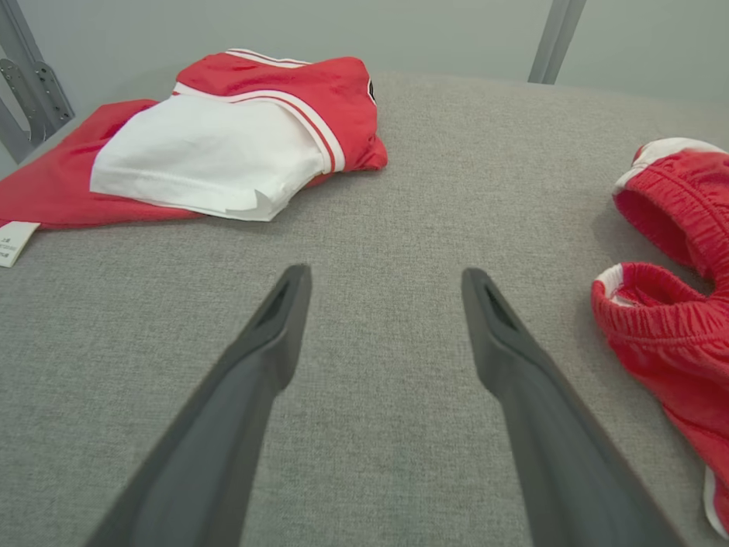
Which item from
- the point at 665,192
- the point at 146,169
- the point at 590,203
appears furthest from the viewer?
the point at 590,203

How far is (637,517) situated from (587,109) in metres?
0.41

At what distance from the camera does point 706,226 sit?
17.3 centimetres

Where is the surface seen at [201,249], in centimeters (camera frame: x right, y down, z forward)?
(-9.4, -1.4, 22.0)

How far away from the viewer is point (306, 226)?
9.15 inches

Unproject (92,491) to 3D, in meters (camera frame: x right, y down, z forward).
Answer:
(-0.110, 0.089, 0.154)

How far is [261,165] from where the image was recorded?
0.740 feet

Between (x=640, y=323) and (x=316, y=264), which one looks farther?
(x=316, y=264)

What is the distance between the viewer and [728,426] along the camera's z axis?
14.8 centimetres

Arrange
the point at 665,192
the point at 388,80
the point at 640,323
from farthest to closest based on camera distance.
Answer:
1. the point at 388,80
2. the point at 665,192
3. the point at 640,323

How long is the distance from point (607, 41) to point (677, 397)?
2.467 feet

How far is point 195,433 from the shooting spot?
0.06 metres

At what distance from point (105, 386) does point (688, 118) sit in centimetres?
53.4

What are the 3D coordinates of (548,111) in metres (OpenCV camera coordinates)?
(0.176, -0.155, 0.350)

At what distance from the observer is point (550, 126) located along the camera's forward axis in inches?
12.89

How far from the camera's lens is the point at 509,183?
0.868 ft

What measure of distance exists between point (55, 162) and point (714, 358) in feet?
1.21

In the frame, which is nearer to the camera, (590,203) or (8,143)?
(590,203)

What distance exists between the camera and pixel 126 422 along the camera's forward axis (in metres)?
0.17

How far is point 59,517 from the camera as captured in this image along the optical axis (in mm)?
149

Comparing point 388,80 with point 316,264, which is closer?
point 316,264

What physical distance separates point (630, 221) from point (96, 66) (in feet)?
2.96

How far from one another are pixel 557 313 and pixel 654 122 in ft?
0.95
